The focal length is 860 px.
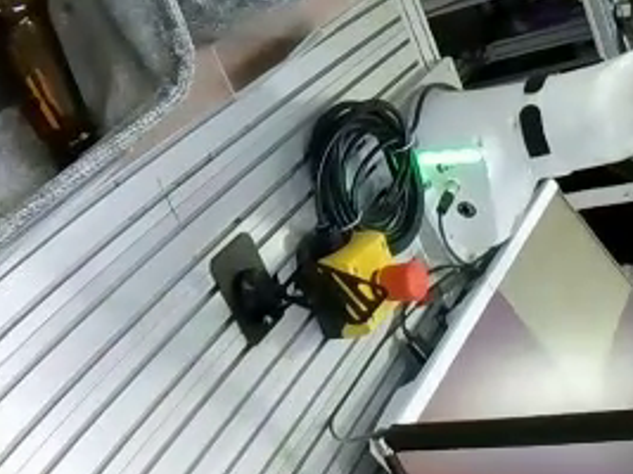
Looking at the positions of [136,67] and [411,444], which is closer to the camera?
[136,67]

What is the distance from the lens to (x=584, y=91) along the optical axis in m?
0.877

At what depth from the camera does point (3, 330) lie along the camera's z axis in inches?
21.29

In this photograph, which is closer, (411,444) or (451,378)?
(411,444)

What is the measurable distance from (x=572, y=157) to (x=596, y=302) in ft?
1.048

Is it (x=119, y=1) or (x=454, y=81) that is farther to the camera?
(x=454, y=81)

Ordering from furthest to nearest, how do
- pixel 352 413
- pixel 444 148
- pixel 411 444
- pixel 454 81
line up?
pixel 454 81, pixel 444 148, pixel 352 413, pixel 411 444

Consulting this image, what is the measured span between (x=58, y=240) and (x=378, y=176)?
16.06 inches

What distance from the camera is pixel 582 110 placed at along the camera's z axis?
87.4 centimetres

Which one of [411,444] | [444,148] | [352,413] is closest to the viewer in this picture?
[411,444]

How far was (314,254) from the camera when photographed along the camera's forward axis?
2.678ft

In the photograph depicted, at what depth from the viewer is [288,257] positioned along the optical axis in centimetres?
79.6

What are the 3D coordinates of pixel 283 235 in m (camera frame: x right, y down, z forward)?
(-0.031, -0.001, 0.791)

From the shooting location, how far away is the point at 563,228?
1.163 meters

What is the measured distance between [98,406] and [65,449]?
0.142 feet

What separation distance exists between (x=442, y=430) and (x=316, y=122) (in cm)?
34.2

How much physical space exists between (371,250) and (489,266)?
27.6 centimetres

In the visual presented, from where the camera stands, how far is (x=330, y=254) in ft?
2.633

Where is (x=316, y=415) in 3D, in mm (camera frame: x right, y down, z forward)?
(-3, 165, 788)

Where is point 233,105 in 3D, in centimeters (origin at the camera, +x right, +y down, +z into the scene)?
(-7.6, -11.7, 76.1)

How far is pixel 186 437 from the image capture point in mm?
655

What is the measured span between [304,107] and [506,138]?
23.0 cm

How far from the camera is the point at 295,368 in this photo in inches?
30.69
